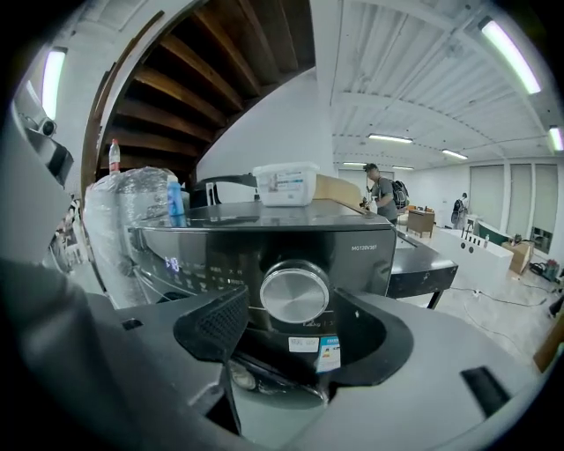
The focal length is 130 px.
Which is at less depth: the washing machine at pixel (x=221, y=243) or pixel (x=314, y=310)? pixel (x=314, y=310)
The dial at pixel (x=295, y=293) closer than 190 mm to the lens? yes
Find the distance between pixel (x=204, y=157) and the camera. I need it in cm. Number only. 152.4
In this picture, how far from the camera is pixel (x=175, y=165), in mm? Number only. 1363
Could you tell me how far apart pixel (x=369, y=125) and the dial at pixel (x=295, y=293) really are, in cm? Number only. 398.7
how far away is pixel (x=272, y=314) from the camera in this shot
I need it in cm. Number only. 11.6
